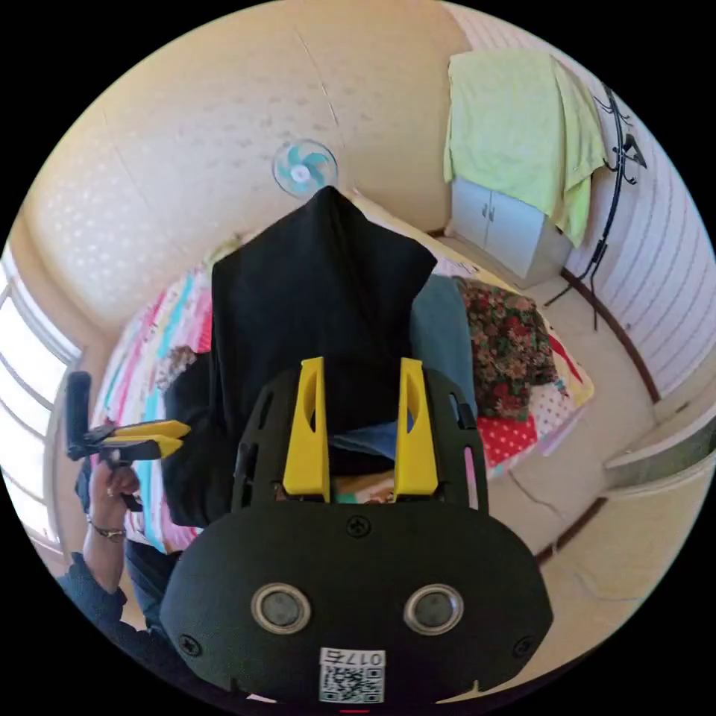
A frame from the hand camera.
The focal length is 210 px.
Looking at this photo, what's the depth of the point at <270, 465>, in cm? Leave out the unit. 6.4
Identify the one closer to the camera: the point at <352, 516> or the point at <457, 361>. point at <352, 516>
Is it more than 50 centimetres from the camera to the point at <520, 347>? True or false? false
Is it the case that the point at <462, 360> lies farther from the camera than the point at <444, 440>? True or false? true
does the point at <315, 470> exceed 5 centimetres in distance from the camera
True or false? true
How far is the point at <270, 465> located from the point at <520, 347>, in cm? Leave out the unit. 40.3
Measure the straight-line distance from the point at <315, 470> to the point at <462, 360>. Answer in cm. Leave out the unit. 22.8
